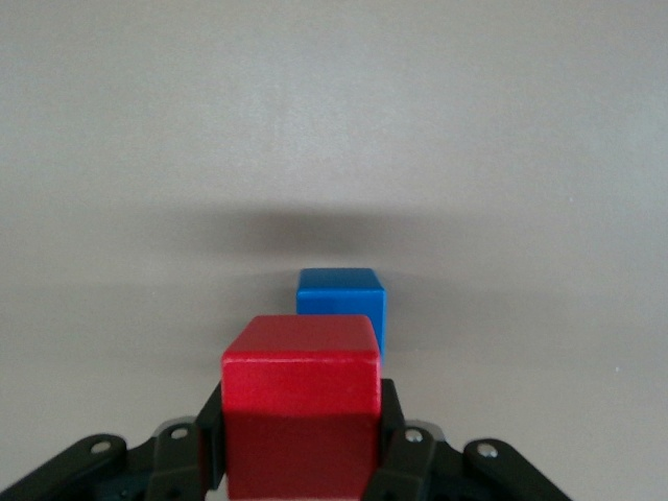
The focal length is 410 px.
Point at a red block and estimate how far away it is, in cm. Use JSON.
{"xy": [301, 397], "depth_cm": 12.7}
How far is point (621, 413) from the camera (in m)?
0.299
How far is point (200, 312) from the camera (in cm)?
26.7
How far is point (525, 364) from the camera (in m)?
0.287
